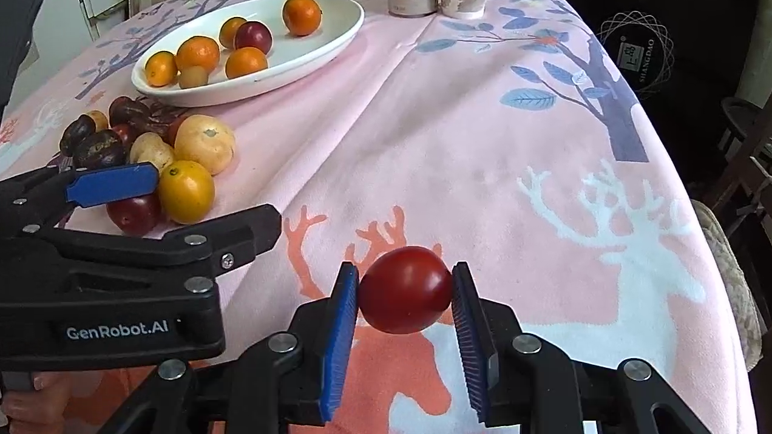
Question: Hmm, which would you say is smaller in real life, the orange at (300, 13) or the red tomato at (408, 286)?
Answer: red tomato

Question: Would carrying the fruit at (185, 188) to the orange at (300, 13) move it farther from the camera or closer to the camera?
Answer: farther

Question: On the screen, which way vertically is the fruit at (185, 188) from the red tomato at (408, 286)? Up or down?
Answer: up

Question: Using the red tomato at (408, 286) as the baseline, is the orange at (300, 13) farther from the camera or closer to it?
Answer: farther

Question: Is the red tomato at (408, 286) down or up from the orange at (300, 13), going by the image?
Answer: down

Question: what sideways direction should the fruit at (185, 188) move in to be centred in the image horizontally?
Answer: right

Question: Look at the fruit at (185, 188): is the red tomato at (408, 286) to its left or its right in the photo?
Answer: right

